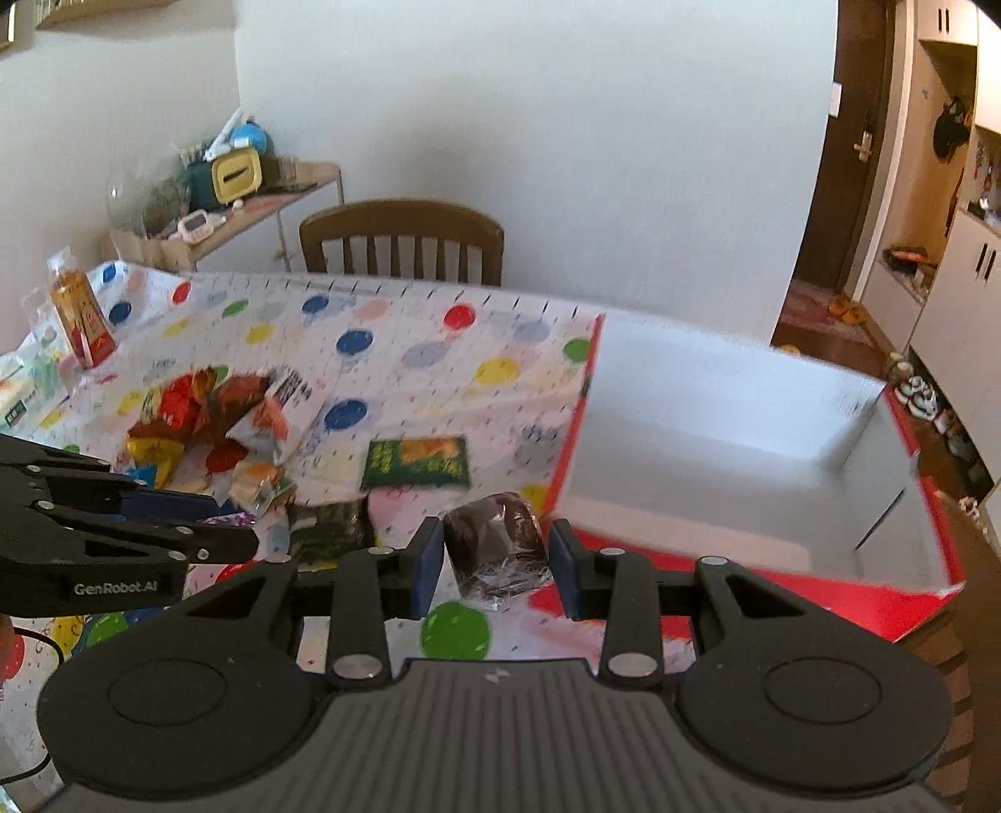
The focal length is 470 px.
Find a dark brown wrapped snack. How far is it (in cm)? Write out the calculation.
Pixel: (493, 538)
Edges: (481, 498), (510, 596)
Span in pixels = √((510 - 481)² + (596 - 498)²) = 102 px
Actual span ≈ 3.2 cm
Depth = focal length × actual span / span in pixels = 470 × 3.2 / 102 = 14.7 cm
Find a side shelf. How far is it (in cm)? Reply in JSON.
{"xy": [248, 221], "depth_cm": 86.5}
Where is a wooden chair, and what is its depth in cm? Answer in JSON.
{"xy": [403, 218], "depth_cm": 86.2}
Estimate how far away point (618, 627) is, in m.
0.067
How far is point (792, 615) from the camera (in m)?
0.065
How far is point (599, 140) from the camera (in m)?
0.965
